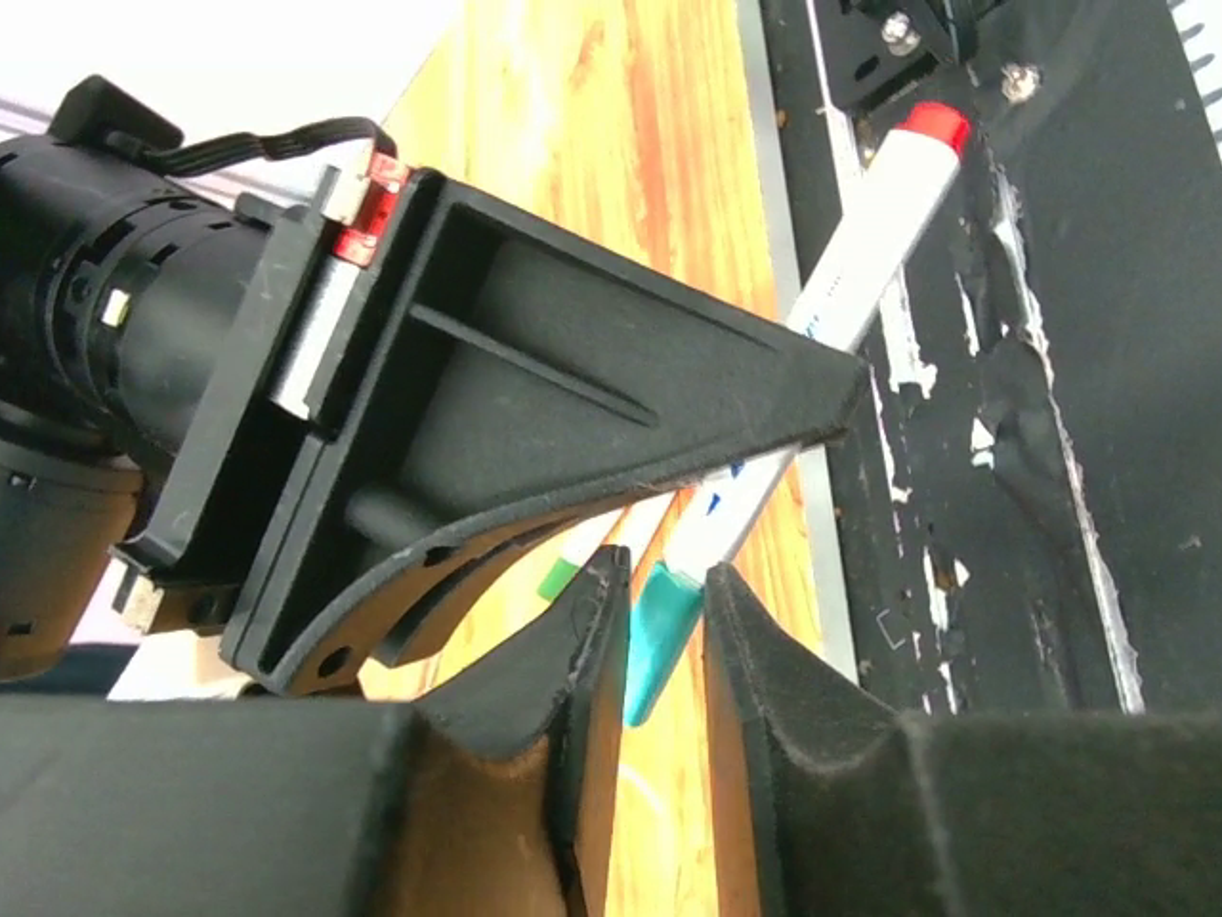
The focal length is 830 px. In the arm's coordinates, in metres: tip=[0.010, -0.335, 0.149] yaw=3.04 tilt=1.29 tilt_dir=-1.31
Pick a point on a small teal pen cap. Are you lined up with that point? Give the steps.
Small teal pen cap: pixel (669, 606)
Where the gripper would land if it went straight down: (678, 571)
Gap right in the image ≈ -0.002 m
Gap up in the image ≈ -0.006 m
Image right, in the arm's axes = (cos(yaw), sin(yaw)) = (cos(3.04), sin(3.04)) = (-0.995, 0.101)
Image up, in the arm's axes = (-sin(yaw), cos(yaw)) = (-0.101, -0.995)
Move = gap right × image right + gap up × image up = -0.002 × (-0.995, 0.101) + (-0.006) × (-0.101, -0.995) = (0.003, 0.006) m
Goal = tip + move = (0.010, -0.335) + (0.003, 0.006) = (0.013, -0.329) m
Distance to move = √(0.003² + 0.006²) = 0.007 m
Lined up (within 0.02 m)? 0.007 < 0.02, so yes
